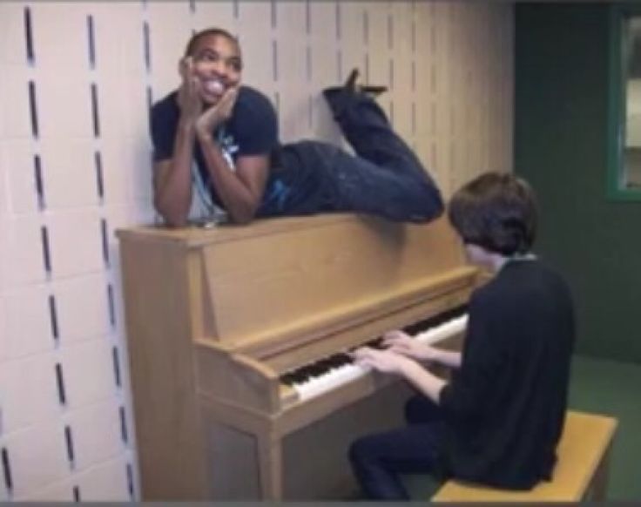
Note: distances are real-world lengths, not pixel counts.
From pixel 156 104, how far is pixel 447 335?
3.78 feet

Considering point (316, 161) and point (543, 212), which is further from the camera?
point (543, 212)

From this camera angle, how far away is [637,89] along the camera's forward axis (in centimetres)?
276

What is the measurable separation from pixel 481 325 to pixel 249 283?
64 centimetres

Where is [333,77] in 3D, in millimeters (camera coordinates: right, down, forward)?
(49, -676, 2545)

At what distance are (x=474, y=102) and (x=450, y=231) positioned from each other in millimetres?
1132

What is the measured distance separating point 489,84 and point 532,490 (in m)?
2.48

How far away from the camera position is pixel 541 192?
328 centimetres

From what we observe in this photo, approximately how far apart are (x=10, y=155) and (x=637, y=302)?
274cm

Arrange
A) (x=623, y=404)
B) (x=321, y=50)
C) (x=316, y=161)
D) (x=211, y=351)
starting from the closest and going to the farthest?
(x=211, y=351) < (x=316, y=161) < (x=321, y=50) < (x=623, y=404)

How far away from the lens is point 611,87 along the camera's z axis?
302 cm

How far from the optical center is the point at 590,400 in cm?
310

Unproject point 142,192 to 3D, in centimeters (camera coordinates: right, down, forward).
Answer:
(-52, -18, 194)

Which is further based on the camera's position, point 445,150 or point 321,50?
point 445,150

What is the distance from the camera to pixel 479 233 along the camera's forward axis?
1.50 m

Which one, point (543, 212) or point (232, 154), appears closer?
point (232, 154)

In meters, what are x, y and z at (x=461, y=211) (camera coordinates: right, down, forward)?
(0.33, -0.10, 1.53)

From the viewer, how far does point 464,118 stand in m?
3.35

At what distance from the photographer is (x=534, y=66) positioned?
337 cm

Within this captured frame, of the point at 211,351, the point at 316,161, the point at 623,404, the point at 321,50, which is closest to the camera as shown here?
the point at 211,351

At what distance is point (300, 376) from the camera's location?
172 centimetres

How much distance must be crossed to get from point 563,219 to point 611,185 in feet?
0.97

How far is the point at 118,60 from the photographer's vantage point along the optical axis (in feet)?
6.01
